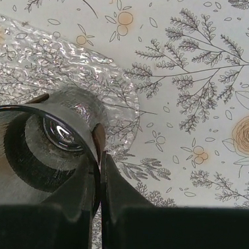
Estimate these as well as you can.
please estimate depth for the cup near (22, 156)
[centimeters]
17.8cm, roughly.

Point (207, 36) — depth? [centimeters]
22.9cm or so.

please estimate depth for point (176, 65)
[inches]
About 9.2in from the camera.

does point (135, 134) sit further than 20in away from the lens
no

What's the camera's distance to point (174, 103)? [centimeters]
Roughly 24.0cm.

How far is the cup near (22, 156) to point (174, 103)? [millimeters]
About 139mm.

